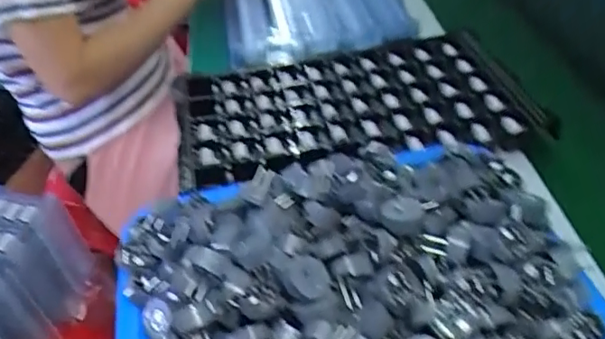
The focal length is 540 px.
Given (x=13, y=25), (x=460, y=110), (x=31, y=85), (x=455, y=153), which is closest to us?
(x=455, y=153)

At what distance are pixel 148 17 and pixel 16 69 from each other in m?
0.20

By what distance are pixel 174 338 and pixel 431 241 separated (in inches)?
7.34

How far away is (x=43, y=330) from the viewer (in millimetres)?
672

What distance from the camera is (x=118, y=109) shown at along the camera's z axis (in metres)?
0.78

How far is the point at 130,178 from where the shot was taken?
0.85 metres

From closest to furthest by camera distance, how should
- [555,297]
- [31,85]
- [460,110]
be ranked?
[555,297] < [460,110] < [31,85]

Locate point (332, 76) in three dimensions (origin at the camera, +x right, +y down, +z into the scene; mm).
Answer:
(33, -103, 598)

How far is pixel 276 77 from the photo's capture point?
591mm

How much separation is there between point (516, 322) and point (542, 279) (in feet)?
0.11

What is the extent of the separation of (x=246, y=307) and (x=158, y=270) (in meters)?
0.09

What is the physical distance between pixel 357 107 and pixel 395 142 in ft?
0.21

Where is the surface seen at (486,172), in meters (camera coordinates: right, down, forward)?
(0.150, 0.003, 0.442)

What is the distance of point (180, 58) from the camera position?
0.91 m

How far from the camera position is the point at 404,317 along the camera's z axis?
365 mm

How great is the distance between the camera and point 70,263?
73.6cm

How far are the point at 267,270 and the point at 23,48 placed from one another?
53.1 centimetres

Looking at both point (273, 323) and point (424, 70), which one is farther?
point (424, 70)

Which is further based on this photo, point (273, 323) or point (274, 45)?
point (274, 45)

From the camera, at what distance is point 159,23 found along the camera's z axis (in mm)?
836

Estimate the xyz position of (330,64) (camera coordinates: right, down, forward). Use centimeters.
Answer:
(3.1, -11.6, 59.7)

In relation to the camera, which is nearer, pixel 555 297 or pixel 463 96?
pixel 555 297

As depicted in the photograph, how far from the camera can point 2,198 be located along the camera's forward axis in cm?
65.5
